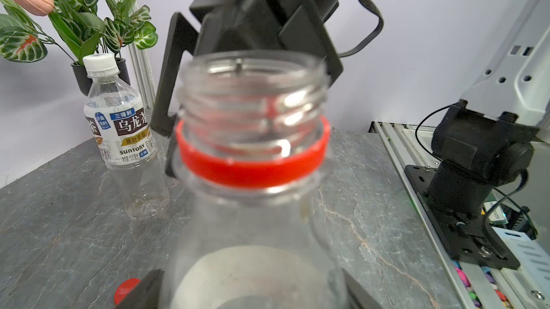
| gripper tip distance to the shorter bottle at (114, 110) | 23.2 cm |
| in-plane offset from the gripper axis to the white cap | Left: 15.2 cm, then up: 6.1 cm |
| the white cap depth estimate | 23.7 cm |
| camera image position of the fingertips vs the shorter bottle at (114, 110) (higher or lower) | Lower |
